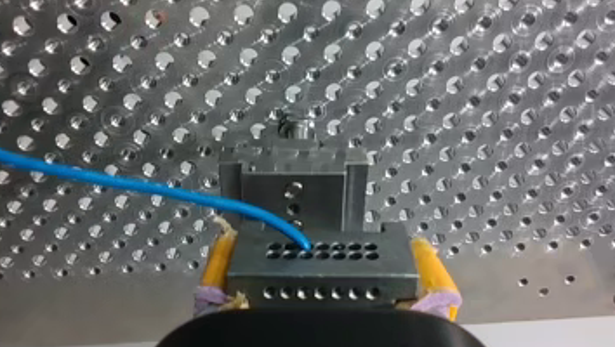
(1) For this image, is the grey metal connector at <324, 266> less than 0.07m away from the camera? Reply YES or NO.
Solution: NO
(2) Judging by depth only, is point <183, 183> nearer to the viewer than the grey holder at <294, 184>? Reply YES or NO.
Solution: NO
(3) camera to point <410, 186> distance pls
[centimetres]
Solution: 28.8cm
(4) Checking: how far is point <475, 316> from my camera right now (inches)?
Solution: 13.5in
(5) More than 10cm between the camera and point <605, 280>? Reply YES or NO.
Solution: YES
